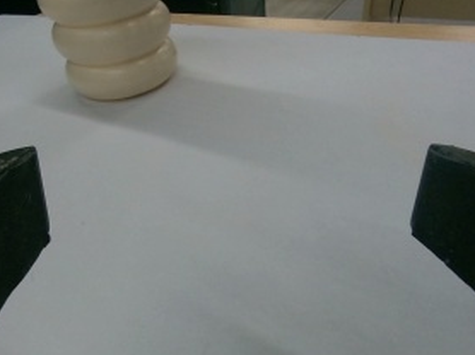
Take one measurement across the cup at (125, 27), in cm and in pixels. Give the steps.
Real size ≈ 9.7 cm
Opposite edges: (53, 36), (170, 22)
Size in the image = sqrt((170 - 53)^2 + (36 - 22)^2) = 118 px
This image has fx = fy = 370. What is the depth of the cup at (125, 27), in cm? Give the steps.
Distance from the camera = focal length * real size / size in the image = 370 * 9.7 / 118 = 30.4 cm
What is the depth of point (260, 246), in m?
0.181
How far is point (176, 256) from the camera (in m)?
0.183
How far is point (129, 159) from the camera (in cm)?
25.5
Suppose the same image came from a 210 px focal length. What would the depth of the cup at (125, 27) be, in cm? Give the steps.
Distance from the camera = focal length * real size / size in the image = 210 * 9.7 / 118 = 17.3 cm
